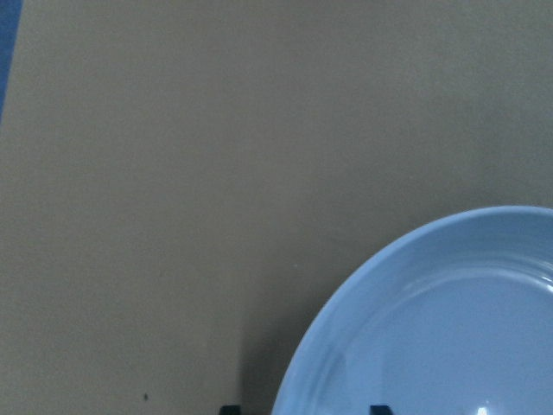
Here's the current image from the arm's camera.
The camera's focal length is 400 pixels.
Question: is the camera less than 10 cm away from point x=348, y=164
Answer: No

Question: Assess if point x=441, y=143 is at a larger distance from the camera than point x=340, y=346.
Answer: Yes

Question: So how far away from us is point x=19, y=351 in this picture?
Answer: 15.0 cm

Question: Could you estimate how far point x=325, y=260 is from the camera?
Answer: 17.0 cm

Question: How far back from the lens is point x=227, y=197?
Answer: 16.7 cm

